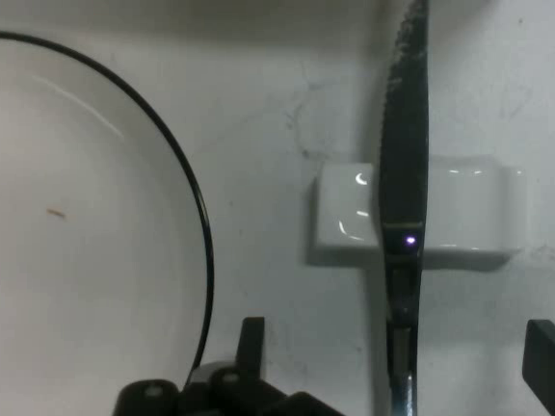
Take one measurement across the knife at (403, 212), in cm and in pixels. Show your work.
Actual size ~ 1.6 cm
Endpoints: (379, 212), (426, 213)
Size in the image = sqrt((426 - 379)**2 + (213 - 212)**2) = 47 px
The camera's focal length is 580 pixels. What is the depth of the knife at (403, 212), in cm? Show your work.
Depth = focal length * actual size / size in the image = 580 * 1.6 / 47 = 19.7 cm
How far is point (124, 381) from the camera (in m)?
0.213
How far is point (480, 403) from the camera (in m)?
0.206
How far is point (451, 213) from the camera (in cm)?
20.0
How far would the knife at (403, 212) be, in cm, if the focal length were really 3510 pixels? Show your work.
Depth = focal length * actual size / size in the image = 3510 * 1.6 / 47 = 119.5 cm
